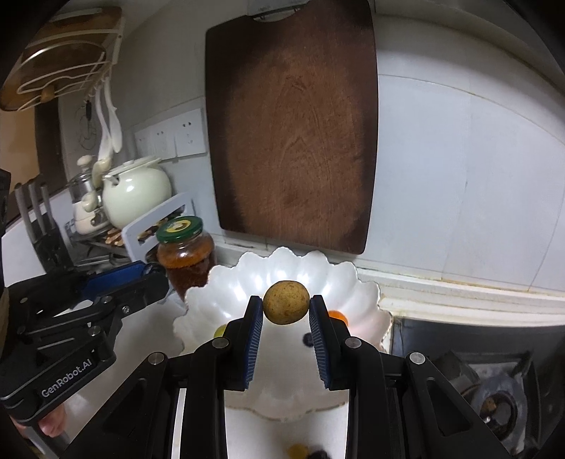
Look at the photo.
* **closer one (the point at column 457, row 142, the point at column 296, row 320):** The point at column 296, row 320
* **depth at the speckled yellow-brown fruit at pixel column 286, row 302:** 115 mm
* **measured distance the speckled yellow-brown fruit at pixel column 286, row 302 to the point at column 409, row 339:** 269 mm
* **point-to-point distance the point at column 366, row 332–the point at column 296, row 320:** 197 mm
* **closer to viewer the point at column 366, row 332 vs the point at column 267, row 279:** The point at column 366, row 332
